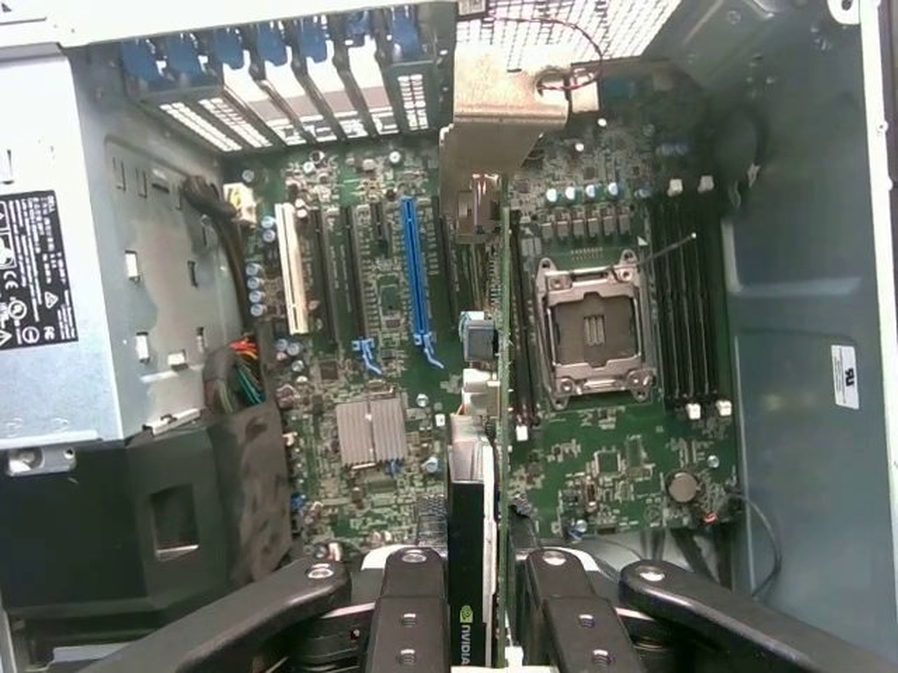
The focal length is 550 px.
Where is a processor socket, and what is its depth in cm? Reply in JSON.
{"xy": [594, 325], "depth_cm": 37.2}
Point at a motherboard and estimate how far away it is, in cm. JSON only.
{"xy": [372, 295], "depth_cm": 37.5}
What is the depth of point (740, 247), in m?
0.35
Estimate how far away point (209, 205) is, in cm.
31.4
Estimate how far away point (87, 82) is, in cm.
23.7
